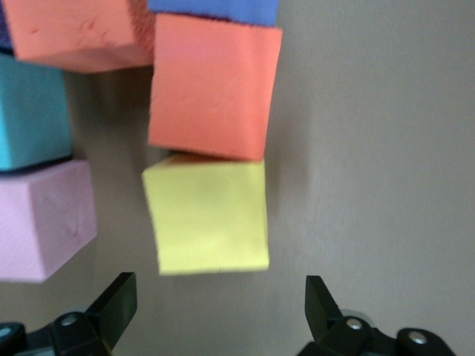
Cutting away the image from the bottom up, is the yellow block at column 206, row 202 gone before the orange block at column 217, row 66? Format: JSON
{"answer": "yes"}
Loading items starting from the right side of the image, is the purple block at column 47, row 204 loaded after or before the yellow block at column 206, row 202? Format: JSON
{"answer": "after"}
If this photo were mirrored by mistake, on which side of the purple block at column 47, row 204 would the yellow block at column 206, row 202 appear, left or right? Format: JSON
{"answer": "left"}
